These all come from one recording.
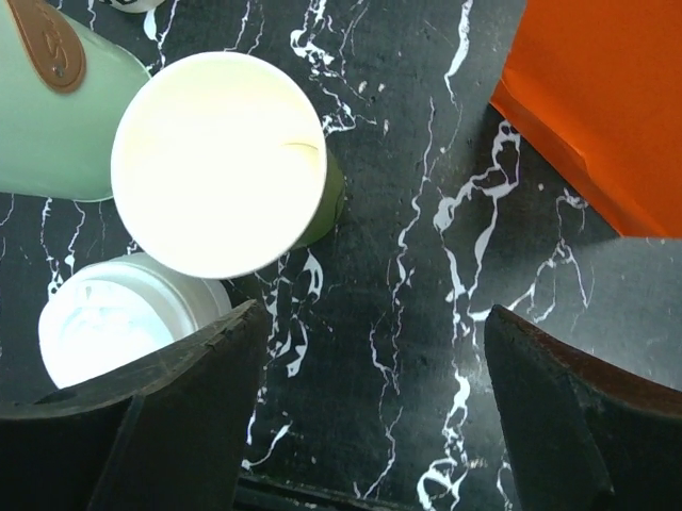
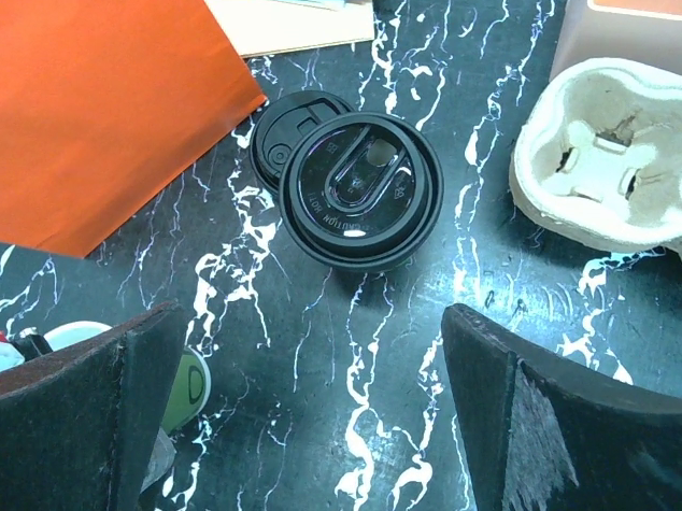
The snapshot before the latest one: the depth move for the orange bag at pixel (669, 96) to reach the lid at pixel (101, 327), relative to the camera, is farther
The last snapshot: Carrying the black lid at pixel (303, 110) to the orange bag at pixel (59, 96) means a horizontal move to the left in the frame.
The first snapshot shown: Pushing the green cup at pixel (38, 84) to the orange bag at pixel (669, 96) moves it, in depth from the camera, closer
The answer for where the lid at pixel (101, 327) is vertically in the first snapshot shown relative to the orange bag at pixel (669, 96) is down.
